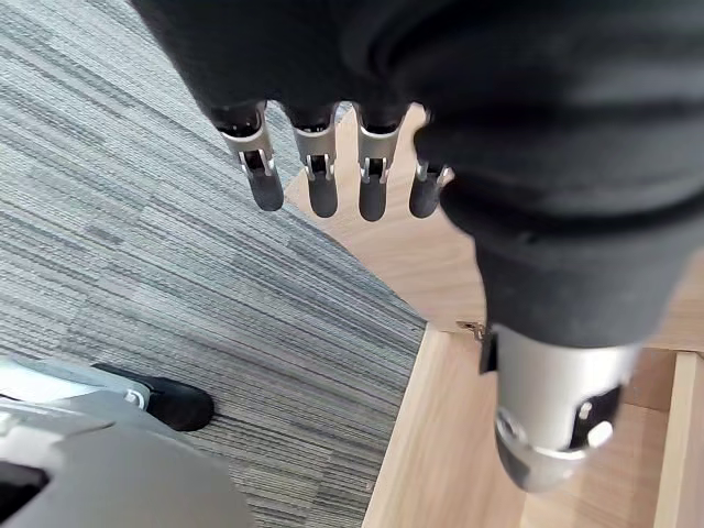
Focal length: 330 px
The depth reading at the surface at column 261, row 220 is 60.9cm.
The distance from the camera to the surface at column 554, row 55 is 3.5cm.
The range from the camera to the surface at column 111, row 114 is 51.7cm.
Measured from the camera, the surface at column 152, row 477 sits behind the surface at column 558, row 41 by 9.9cm.
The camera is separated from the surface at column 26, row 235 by 45.7cm.
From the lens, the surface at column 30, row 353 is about 44.6cm away.
